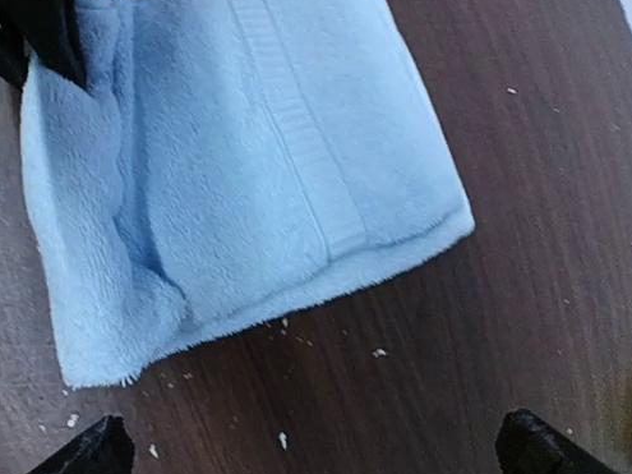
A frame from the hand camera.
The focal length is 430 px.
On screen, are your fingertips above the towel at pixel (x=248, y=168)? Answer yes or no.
No

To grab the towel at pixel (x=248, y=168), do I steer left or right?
Left

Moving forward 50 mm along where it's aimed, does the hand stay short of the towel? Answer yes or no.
Yes

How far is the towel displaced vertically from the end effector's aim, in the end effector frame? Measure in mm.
Up: 29 mm

